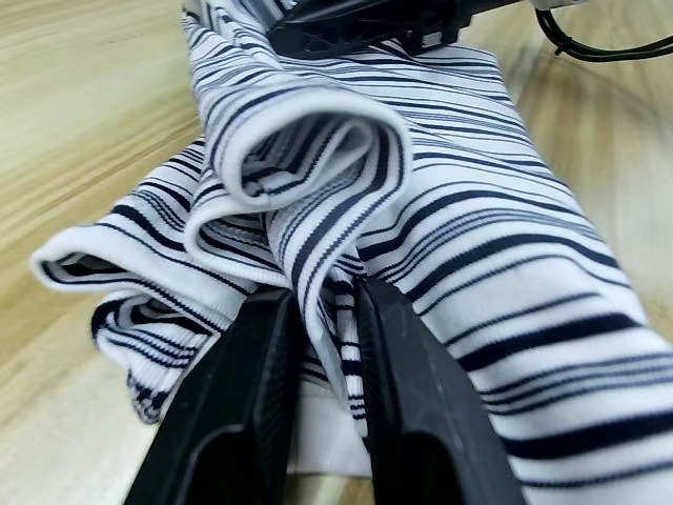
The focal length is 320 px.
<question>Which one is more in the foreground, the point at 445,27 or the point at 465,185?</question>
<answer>point at 465,185</answer>
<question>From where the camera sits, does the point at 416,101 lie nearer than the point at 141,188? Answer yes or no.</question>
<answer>No.</answer>
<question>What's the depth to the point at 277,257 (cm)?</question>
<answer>8.4</answer>
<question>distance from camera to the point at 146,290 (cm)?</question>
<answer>8.6</answer>
